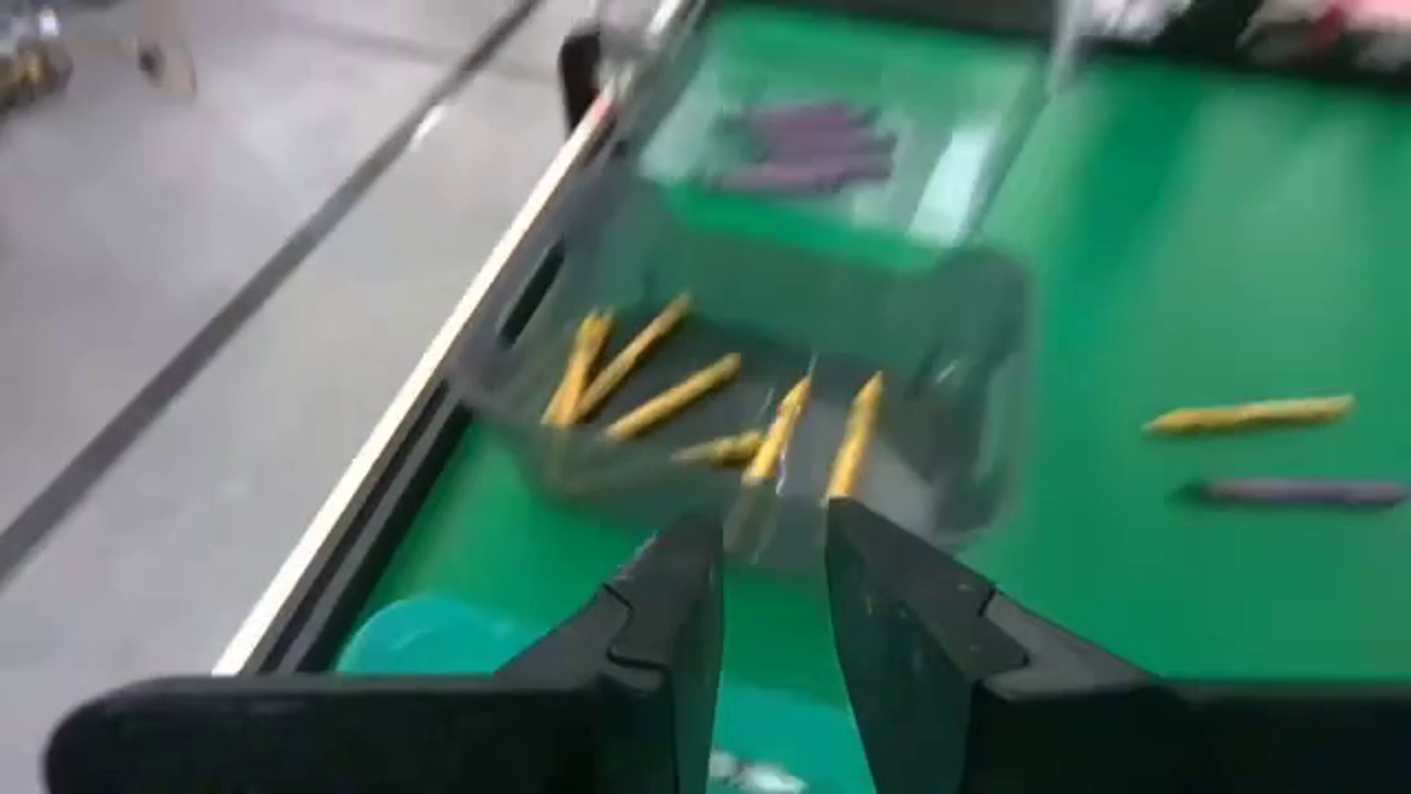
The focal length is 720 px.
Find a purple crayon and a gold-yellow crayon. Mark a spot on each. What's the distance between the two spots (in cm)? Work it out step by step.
Purple crayon: pixel (1257, 488), depth: about 31.0 cm
Gold-yellow crayon: pixel (1319, 409), depth: about 33.0 cm
Offset in the image plane: about 5.6 cm
Depth offset = 33.0 - 31.0 = 2.0 cm
Distance = sqrt(offset in the image plane^2 + depth offset^2) = sqrt(5.6^2 + 2.0^2) = 5.9 cm
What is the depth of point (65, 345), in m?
1.48
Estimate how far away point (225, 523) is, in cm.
123.1
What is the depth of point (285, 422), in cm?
135.6
